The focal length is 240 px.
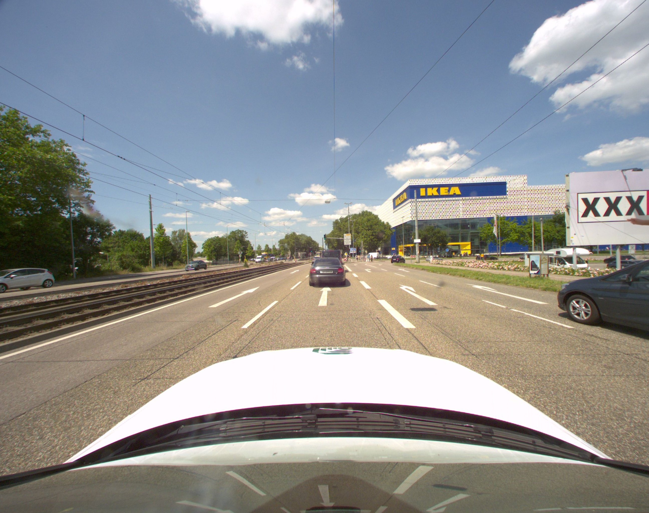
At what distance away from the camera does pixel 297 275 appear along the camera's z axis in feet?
62.3

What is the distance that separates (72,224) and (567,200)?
1718 inches

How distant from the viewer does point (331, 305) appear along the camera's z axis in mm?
7383

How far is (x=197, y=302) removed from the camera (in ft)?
27.3

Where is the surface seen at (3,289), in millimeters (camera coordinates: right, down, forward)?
(-19690, 2080, 14703)

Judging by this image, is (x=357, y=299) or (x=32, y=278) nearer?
(x=357, y=299)

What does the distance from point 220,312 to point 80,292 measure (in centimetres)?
1103

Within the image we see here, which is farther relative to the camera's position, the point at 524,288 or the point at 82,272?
the point at 82,272

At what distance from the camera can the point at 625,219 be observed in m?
14.0

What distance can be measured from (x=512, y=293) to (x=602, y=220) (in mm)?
11002

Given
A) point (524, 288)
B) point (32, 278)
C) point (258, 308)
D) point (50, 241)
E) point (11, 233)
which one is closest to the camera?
point (258, 308)

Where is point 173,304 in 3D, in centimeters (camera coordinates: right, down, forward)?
(-516, 161, 808)

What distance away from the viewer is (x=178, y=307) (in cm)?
763

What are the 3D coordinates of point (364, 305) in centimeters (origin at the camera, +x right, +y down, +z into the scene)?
(108, 151, 735)

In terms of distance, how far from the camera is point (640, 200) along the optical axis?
1387cm

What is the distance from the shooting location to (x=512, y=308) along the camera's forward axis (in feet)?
22.2

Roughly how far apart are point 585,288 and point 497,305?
208 centimetres

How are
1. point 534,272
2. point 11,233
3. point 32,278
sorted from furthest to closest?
point 11,233
point 32,278
point 534,272

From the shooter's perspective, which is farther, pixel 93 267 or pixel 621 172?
pixel 93 267

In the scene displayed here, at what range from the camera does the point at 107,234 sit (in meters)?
27.6

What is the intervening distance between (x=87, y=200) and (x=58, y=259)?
642cm

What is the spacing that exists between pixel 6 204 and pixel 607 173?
4003 cm

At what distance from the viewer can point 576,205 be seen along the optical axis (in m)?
14.1
